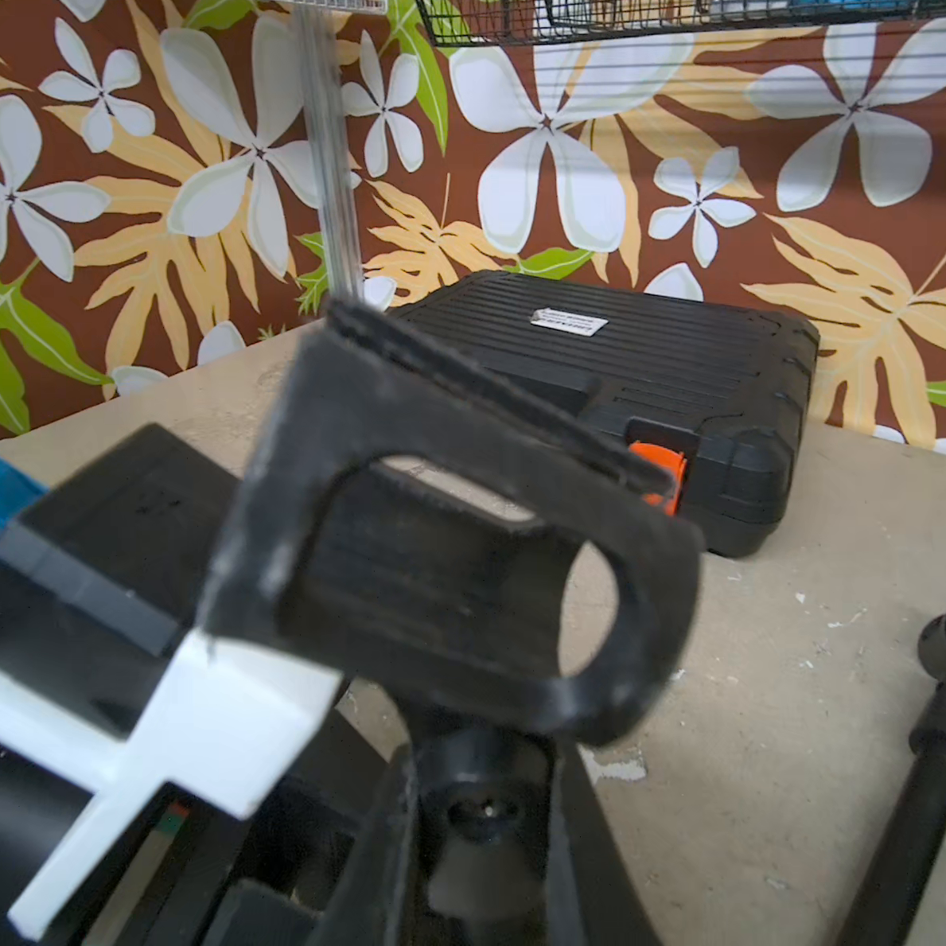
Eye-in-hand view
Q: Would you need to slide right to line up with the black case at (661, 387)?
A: yep
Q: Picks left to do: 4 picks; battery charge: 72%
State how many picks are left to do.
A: There are 4 picks left to do.
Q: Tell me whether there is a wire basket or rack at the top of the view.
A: Yes, part of a dark wire basket or rack is visible along the top.
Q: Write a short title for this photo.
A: Workbench Against a Tropical Wall
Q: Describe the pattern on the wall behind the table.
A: It has large white flowers with tan and green leaves on a reddish-brown background.
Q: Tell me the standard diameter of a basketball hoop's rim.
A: A standard basketball rim is 18 inches, or about 46 centimetres, in diameter.
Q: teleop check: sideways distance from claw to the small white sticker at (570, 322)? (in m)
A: right by 0.085 m
